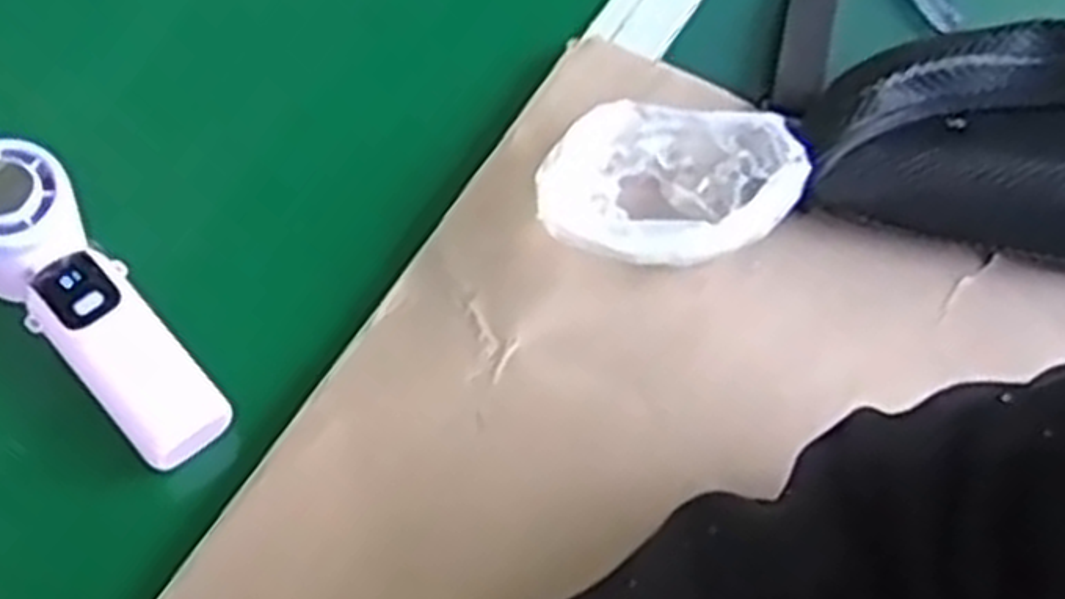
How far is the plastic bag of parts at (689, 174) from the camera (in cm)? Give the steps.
Edge pixels: (535, 175), (800, 196)
Actual span: about 12.0 cm
Span in pixels = sqrt((800 - 535)^2 + (196 - 175)^2) = 266 px
Focal length: about 1200 px
Distance from the camera = focal length * actual span / span in pixels = 1200 * 12.0 / 266 = 54.1 cm
